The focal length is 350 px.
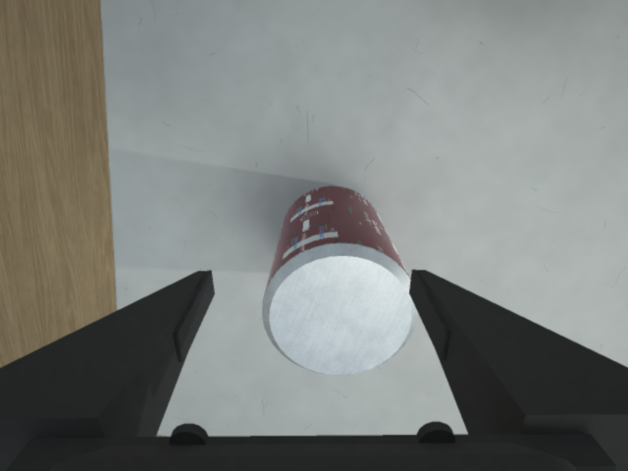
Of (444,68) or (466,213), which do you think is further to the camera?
(466,213)

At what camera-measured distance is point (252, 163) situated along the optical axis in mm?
243

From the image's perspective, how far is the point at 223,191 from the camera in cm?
25.1

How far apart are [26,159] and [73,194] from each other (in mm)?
146

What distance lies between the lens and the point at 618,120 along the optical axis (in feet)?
0.755

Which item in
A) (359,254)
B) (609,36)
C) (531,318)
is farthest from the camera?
(531,318)

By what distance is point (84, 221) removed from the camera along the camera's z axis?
104.5 cm

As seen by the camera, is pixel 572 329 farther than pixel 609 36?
Yes

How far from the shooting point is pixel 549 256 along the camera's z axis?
0.268 metres

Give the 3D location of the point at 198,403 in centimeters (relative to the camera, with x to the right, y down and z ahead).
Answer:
(-11.0, 16.1, 33.0)

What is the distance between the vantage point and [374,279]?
152 mm

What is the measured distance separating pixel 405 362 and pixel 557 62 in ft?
0.824

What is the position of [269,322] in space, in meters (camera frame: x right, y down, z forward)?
(-0.021, 0.041, 0.161)

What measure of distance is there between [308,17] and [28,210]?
1184 millimetres

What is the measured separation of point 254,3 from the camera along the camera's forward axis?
0.678 ft

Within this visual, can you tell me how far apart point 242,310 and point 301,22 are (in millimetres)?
215

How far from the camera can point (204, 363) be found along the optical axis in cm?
31.1
